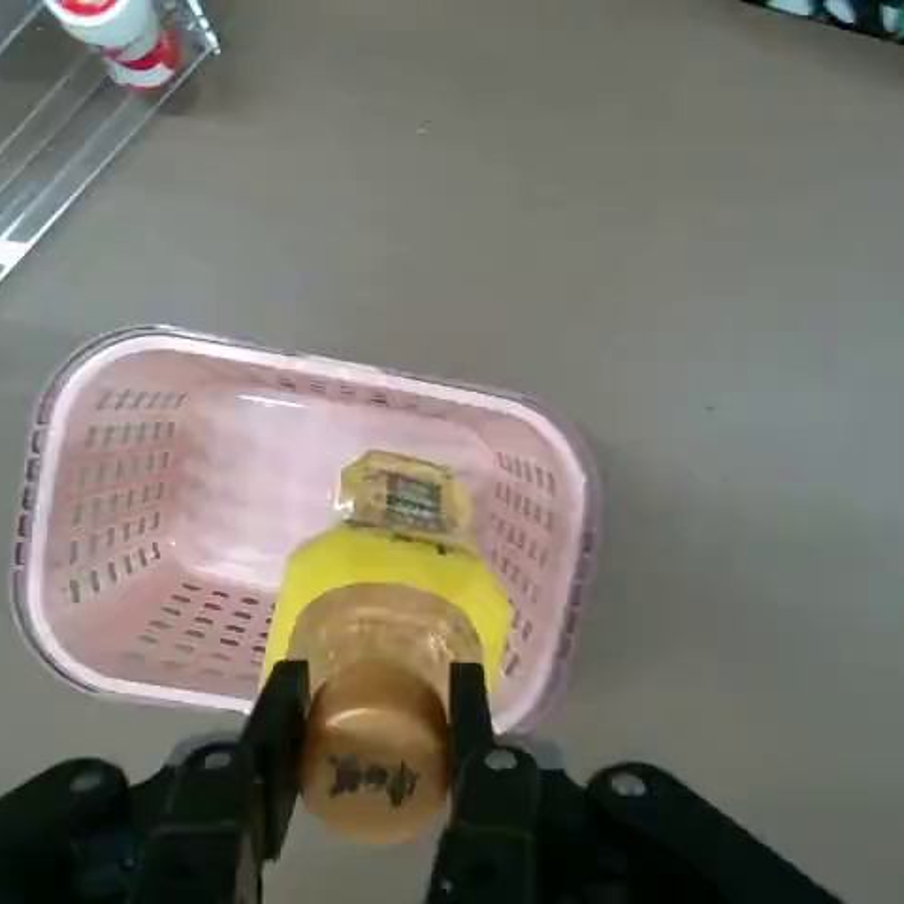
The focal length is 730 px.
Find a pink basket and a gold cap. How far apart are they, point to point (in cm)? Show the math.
Pink basket: at (187, 460), depth ≈ 54.2 cm
Gold cap: at (375, 742), depth ≈ 13.4 cm
Difference across the image ≈ 17.2 cm
Depth difference = 54.2 - 13.4 = 40.8 cm
Distance = √(difference across the image² + depth difference²) = √(17.2² + 40.8²) = 44.3 cm
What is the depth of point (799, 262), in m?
0.561
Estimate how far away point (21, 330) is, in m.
0.535
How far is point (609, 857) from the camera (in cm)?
9.8
